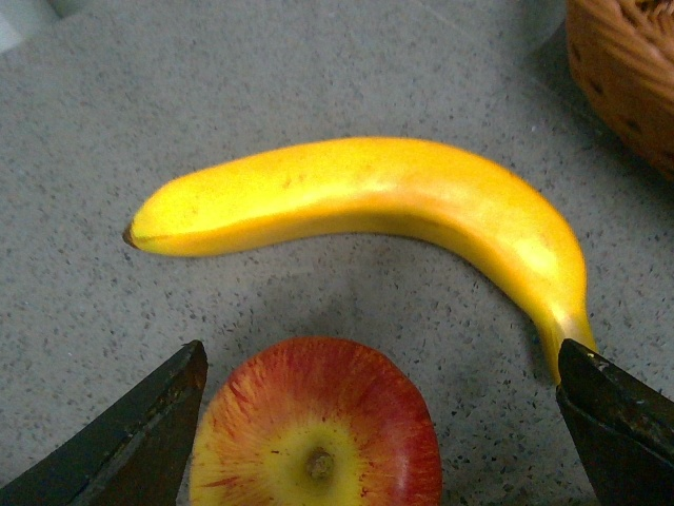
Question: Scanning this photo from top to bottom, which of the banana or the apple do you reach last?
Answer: The apple.

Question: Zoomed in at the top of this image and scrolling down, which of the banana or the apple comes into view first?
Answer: The banana.

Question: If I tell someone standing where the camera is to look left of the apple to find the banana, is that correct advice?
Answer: No.

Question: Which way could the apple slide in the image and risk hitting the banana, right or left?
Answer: Right.

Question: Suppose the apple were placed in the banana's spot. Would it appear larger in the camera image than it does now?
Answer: No.

